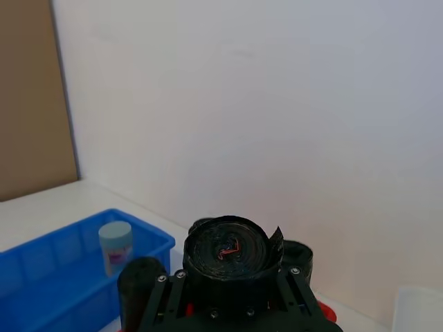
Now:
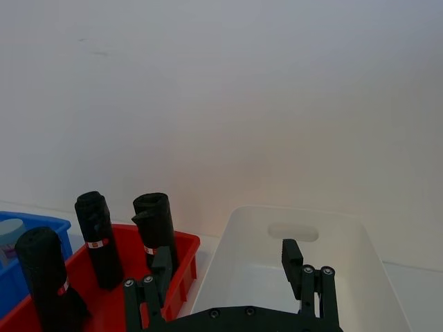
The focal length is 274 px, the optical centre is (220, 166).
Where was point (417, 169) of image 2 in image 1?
out of view
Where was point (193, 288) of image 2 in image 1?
out of view
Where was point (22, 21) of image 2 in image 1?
[171, 20]
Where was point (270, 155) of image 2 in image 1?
out of view
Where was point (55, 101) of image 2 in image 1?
[184, 104]
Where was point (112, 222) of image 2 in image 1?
hidden
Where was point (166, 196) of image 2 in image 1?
[309, 250]
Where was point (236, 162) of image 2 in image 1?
[407, 217]
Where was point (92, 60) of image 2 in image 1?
[234, 61]
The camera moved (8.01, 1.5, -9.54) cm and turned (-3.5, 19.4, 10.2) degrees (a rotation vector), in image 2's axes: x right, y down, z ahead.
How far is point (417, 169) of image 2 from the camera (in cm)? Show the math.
Match in image 1: out of view, so can't triangulate
Depth by eye ≈ 39.3 cm
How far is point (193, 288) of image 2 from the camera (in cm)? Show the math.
Match in image 1: out of view, so can't triangulate
Depth by eye ≈ 42.7 cm
